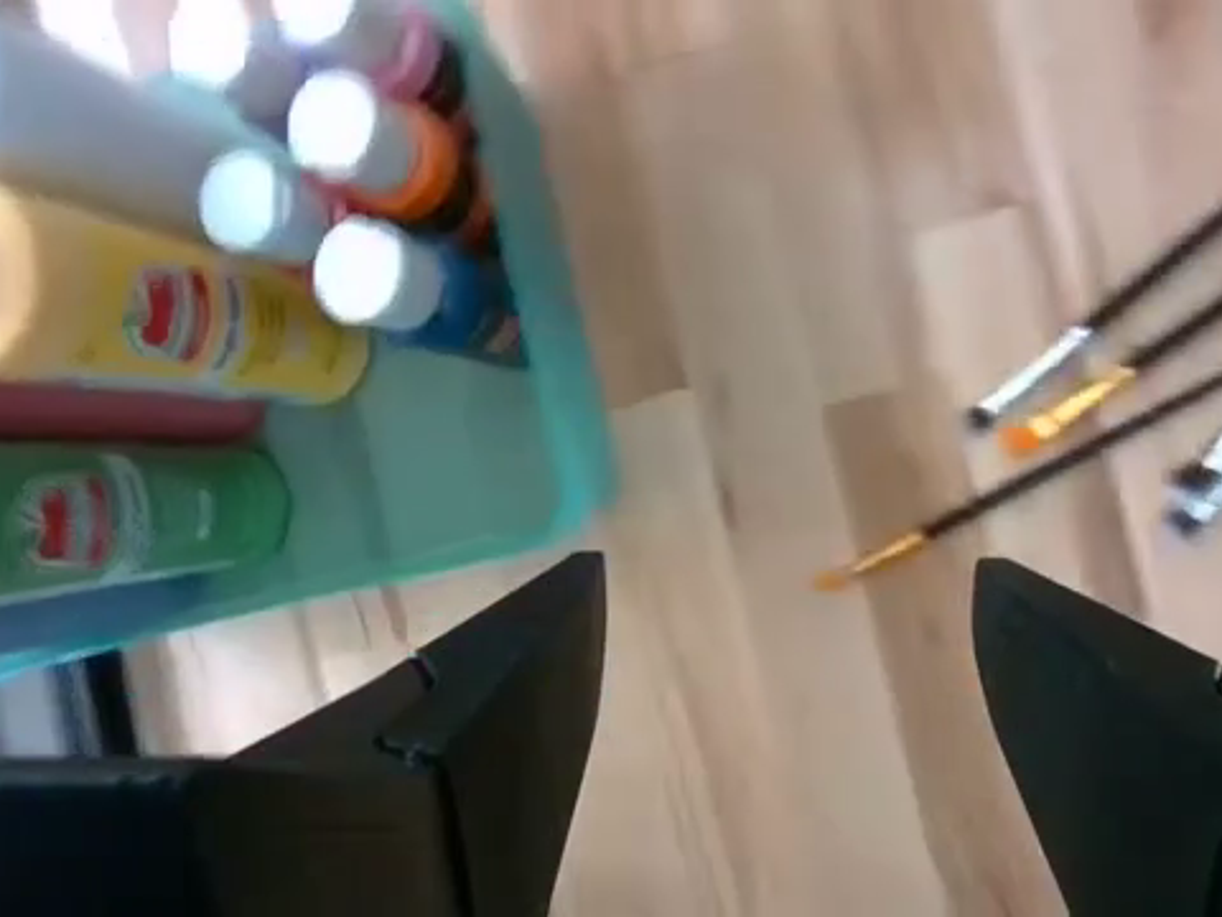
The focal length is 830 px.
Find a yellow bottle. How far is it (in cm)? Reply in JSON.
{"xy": [47, 294], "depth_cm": 20.1}
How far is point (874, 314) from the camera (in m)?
0.29
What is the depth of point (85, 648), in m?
0.29
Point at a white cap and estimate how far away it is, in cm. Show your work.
Location: (375, 271)
Edge pixels: (363, 324), (395, 227)
Size in pixels = sqrt((395 - 363)^2 + (324 - 227)^2) = 102 px
True size: about 2.7 cm
Distance = focal length * true size / size in pixels = 830 * 2.7 / 102 = 22.0 cm
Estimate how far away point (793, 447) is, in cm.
29.6
